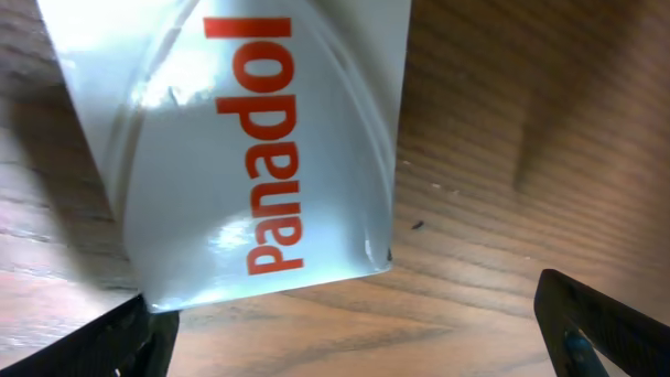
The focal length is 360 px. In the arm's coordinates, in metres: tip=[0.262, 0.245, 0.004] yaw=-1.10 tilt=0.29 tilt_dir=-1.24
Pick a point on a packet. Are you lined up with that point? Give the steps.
Packet: pixel (233, 74)
Going straight down, the gripper lands at: (331, 270)
Gap right in the picture: about -0.020 m
Gap up in the picture: about 0.062 m
Picture right, in the arm's axes = (cos(yaw), sin(yaw)) = (cos(-1.10), sin(-1.10)) = (0.454, -0.891)
Picture up, in the arm's axes = (-sin(yaw), cos(yaw)) = (0.891, 0.454)
Move = gap right * picture right + gap up * picture up = -0.020 * (0.454, -0.891) + 0.062 * (0.891, 0.454) = (0.046, 0.046) m
New position = tip + move = (0.262, 0.245) + (0.046, 0.046) = (0.308, 0.291) m
Distance to move = sqrt(0.046^2 + 0.046^2) = 0.065 m
Lined up (within 0.02 m)? 0.065 >= 0.02, so no
